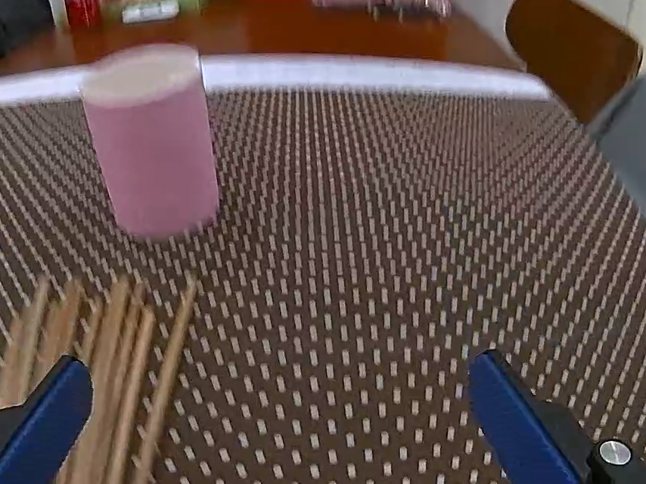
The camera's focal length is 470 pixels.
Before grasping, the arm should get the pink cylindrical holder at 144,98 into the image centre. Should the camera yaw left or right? left
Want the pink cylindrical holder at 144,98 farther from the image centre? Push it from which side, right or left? right
